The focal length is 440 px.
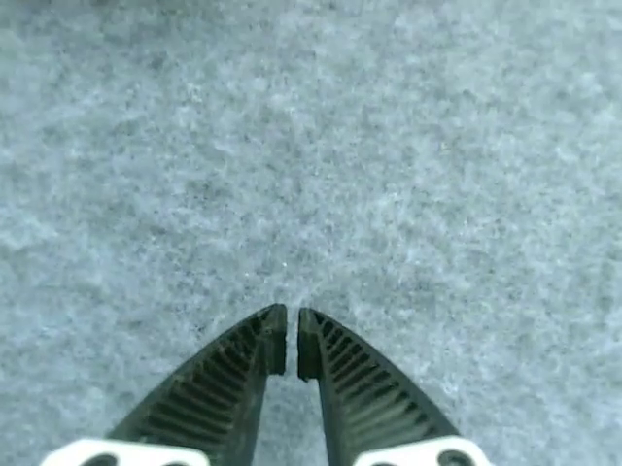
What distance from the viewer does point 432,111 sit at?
0.496ft

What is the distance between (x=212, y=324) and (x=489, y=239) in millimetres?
93

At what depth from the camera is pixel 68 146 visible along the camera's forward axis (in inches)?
5.83

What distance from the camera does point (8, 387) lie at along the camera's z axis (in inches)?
5.29

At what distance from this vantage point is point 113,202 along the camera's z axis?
0.475 ft

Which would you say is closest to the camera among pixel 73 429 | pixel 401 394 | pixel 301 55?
pixel 401 394

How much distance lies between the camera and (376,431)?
8.1cm

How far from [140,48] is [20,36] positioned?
0.04 meters

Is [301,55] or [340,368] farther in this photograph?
[301,55]

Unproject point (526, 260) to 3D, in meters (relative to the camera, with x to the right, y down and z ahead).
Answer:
(0.066, 0.009, 0.142)

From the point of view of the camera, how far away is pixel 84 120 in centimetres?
15.0

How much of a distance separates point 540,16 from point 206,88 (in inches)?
4.82

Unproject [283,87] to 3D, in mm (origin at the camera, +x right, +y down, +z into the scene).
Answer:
(-13, -51, 152)

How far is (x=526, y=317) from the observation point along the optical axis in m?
0.14

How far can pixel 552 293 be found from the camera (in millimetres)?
141

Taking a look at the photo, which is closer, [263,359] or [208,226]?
[263,359]

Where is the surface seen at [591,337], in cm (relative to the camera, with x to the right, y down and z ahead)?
(8.5, 3.3, 13.9)

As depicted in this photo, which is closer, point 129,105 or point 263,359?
point 263,359

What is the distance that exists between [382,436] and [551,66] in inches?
5.52

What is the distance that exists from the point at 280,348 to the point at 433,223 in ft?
0.21

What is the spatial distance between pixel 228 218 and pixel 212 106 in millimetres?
40

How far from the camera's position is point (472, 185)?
0.480 ft

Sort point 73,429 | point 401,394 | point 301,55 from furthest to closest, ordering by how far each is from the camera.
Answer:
point 301,55 > point 73,429 > point 401,394
